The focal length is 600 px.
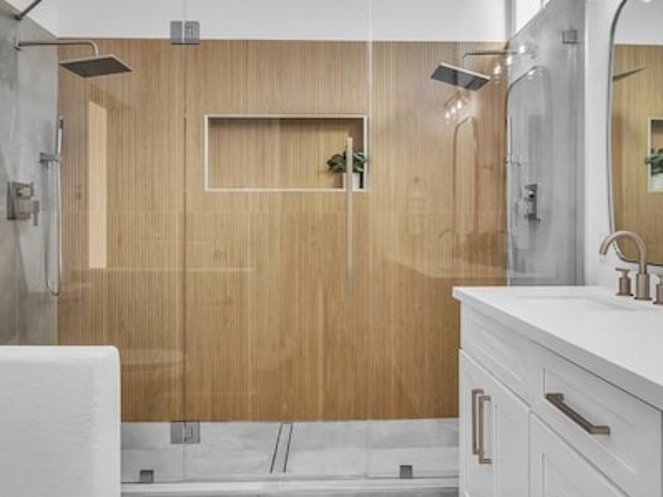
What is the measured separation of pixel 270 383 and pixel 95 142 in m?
1.19

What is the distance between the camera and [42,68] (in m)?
2.39

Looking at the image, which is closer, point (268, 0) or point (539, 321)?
point (539, 321)

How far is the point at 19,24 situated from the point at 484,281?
2.18 metres

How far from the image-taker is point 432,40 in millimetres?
2356

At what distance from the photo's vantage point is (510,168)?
2393 millimetres

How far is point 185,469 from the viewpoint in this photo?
94.4 inches

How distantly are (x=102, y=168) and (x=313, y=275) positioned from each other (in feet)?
3.06

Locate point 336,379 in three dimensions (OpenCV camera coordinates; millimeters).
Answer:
(21, 542, 2469)

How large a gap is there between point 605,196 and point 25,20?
2.42 metres

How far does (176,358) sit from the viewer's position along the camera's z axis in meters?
2.44

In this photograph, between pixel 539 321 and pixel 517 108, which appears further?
pixel 517 108

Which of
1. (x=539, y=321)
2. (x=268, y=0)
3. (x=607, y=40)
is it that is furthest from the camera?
(x=268, y=0)

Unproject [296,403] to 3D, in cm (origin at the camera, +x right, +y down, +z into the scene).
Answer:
(-14, 64, 246)

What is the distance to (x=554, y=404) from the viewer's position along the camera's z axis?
122 cm

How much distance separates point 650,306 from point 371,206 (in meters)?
1.10

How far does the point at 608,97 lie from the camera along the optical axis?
82.8 inches

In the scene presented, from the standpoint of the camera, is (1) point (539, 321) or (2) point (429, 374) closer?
(1) point (539, 321)

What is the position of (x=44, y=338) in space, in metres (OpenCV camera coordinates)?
(-1.15, 0.36, 2.42)

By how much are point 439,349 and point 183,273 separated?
109 centimetres

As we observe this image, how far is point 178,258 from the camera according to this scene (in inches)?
94.7

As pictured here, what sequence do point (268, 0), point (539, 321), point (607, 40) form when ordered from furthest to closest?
point (268, 0)
point (607, 40)
point (539, 321)

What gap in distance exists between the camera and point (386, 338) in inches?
97.0
